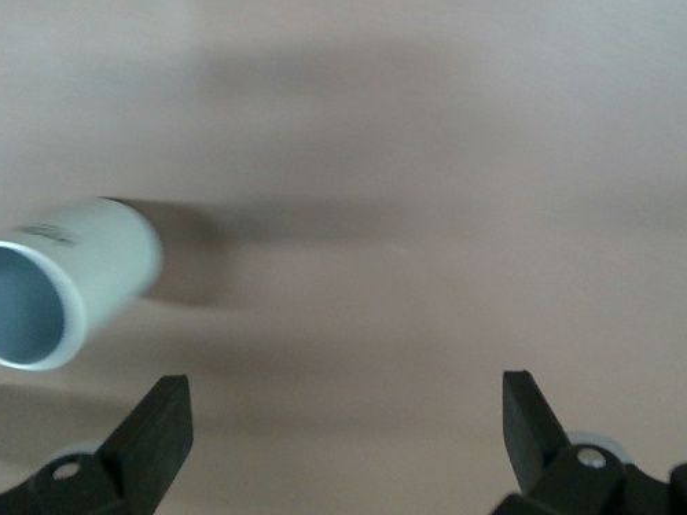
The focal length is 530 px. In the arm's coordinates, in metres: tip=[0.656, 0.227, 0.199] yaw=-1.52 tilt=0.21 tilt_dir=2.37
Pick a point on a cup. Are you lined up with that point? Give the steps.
Cup: at (28, 291)
Spot straight below the gripper: (410, 201)
Error right in the image ~ -0.244 m
Error up in the image ~ -0.051 m
Image right, in the arm's axes = (cos(yaw), sin(yaw)) = (cos(-1.52), sin(-1.52)) = (0.051, -0.999)
Image up, in the arm's axes = (-sin(yaw), cos(yaw)) = (0.999, 0.051)
Move = error right * image right + error up * image up = -0.244 * (0.051, -0.999) + (-0.051) * (0.999, 0.051) = (-0.063, 0.241) m
New position = tip + move = (0.656, 0.227) + (-0.063, 0.241) = (0.593, 0.468) m
Distance to move = sqrt((-0.063)**2 + 0.241**2) = 0.249 m
Lined up (within 0.02 m)? 0.249 >= 0.02, so no
